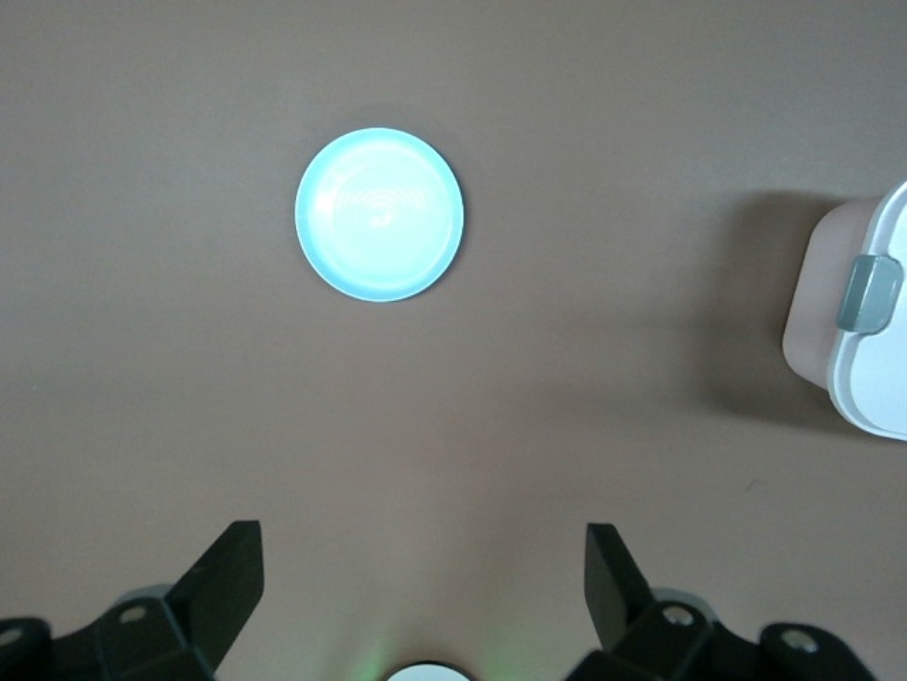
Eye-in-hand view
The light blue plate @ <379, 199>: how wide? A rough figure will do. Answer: 18cm
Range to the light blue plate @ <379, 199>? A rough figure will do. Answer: 60cm
